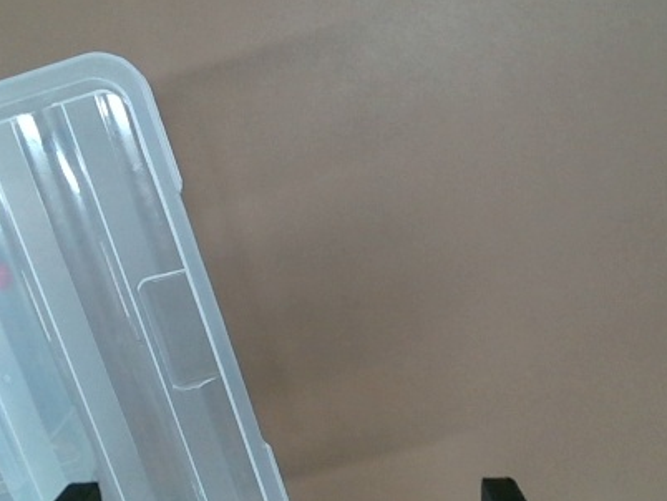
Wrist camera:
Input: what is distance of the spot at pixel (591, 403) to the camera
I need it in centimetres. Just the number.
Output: 63.2
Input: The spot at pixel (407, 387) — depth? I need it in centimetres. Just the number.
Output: 63.4
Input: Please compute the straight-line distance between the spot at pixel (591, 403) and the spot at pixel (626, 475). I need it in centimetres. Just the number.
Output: 8.8
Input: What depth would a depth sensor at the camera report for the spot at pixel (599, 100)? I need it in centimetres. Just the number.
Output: 57.8
